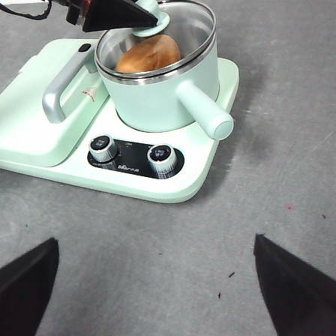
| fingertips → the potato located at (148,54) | 35.0 cm |
